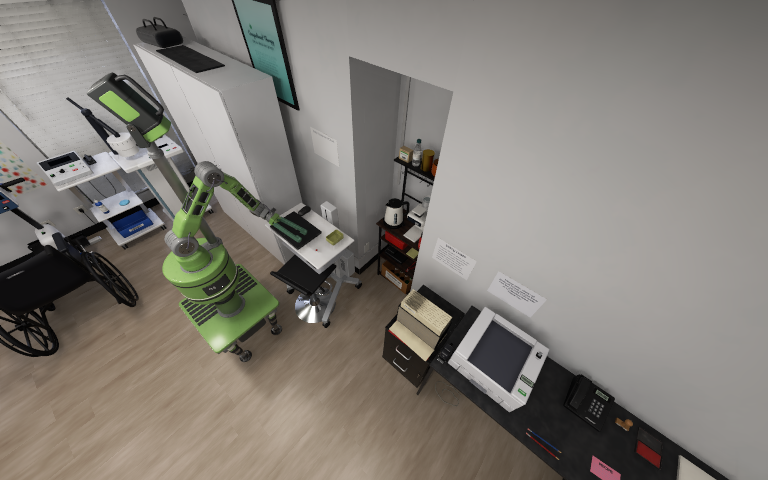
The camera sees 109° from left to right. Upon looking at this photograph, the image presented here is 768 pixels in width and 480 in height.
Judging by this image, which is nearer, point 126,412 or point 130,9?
point 126,412

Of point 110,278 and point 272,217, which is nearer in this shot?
point 272,217

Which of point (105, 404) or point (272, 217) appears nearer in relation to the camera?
point (272, 217)

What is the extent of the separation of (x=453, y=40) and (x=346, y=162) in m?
1.076

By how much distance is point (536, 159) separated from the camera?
3.671 feet

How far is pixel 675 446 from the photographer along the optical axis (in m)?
1.446

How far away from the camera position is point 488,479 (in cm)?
190.3

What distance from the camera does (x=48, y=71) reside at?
7.839 feet

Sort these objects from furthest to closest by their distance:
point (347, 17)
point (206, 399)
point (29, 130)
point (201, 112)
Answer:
point (29, 130) > point (206, 399) > point (201, 112) > point (347, 17)

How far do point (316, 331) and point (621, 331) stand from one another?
7.129 ft

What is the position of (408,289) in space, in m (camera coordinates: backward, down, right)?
(-2.750, 0.493, 0.244)

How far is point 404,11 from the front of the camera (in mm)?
1130

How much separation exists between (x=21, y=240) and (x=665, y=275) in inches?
197.00

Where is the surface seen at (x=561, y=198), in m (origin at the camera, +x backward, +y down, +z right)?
(-1.141, -0.171, 0.733)

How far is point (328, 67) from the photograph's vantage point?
5.168 feet

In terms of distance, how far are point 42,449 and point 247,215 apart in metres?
2.152

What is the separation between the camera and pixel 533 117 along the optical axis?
1.041 meters

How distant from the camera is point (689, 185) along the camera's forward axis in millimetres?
864

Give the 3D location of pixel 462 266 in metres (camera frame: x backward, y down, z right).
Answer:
(-1.787, 0.171, 0.508)

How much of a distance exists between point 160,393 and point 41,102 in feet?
9.008

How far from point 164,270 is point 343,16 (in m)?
1.674

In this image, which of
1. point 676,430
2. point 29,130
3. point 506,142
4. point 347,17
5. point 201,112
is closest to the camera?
point 506,142

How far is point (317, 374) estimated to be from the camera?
7.542 feet
